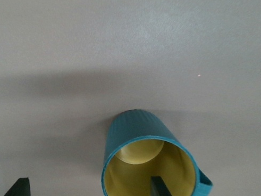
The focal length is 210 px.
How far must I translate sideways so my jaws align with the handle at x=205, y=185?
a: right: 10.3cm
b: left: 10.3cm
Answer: a
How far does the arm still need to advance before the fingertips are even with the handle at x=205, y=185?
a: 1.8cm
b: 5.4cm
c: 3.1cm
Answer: a
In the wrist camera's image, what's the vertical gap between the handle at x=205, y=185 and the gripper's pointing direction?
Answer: Down: 1.5cm
